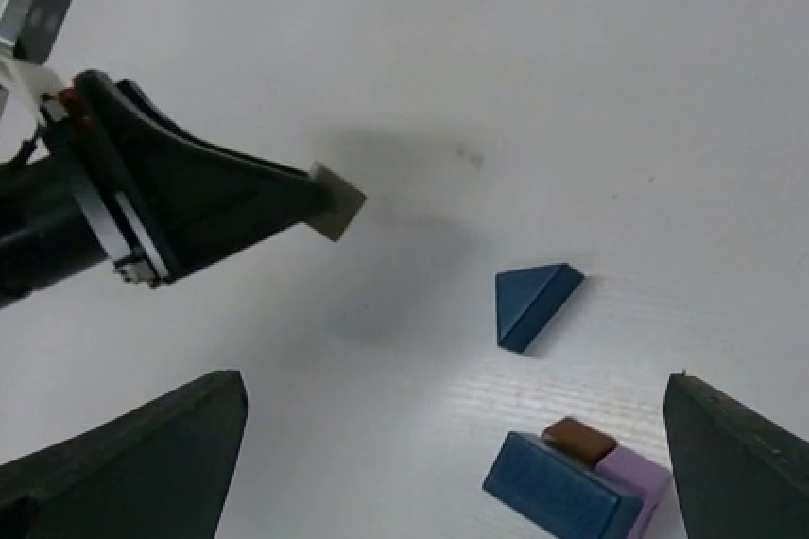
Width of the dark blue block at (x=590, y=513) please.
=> 1.2 inches
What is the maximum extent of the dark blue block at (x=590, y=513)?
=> 2.6 inches
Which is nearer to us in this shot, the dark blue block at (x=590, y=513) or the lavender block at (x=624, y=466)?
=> the dark blue block
